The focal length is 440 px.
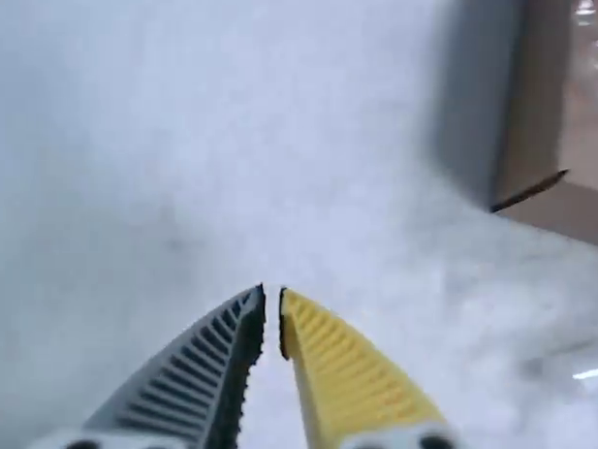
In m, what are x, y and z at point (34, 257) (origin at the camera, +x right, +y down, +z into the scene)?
(-0.111, 0.014, 0.185)

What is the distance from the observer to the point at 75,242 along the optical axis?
18.7cm

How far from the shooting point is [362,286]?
18.9cm

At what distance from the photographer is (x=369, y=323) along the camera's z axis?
186mm

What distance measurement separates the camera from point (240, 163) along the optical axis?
19.8cm

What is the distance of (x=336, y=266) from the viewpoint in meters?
0.190

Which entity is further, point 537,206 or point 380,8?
point 380,8

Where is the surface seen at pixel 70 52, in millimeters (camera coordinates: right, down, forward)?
(-106, -80, 204)

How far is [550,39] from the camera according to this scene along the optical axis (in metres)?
0.178

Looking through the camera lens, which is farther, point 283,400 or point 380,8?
point 380,8

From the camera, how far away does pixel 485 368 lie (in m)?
0.184

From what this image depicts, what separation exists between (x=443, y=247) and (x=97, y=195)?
15.4 centimetres

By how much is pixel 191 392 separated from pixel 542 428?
0.527 feet

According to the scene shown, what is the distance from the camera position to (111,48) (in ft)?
0.676

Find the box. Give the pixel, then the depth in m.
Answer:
(534,106), 0.181 m

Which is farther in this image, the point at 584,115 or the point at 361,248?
the point at 361,248

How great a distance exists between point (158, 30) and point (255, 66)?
0.162 feet

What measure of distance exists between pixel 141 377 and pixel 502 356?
0.503 ft
